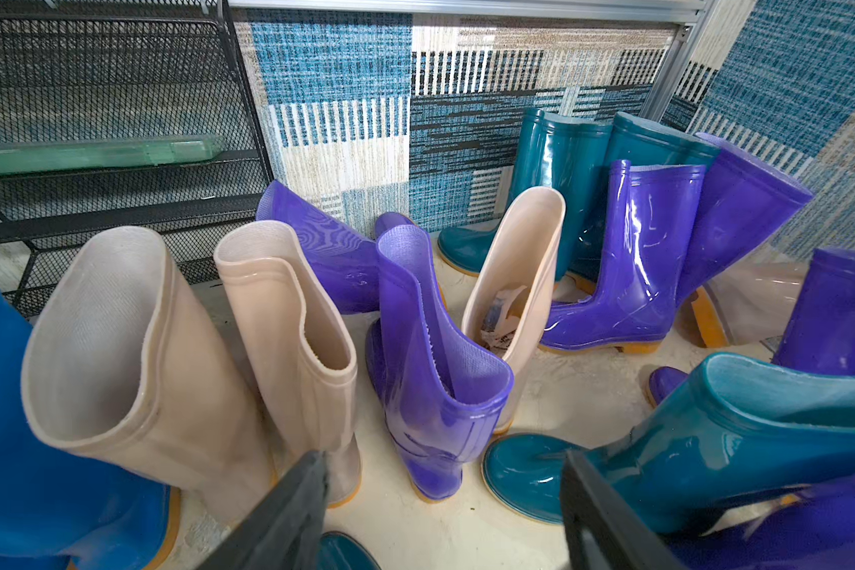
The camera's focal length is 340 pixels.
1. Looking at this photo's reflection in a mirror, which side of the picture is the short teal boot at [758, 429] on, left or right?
left
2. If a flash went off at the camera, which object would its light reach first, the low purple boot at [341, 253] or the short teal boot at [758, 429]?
the short teal boot
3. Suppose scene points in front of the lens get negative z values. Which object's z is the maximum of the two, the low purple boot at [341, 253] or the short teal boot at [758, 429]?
the short teal boot
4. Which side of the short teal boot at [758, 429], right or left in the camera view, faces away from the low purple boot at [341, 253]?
right
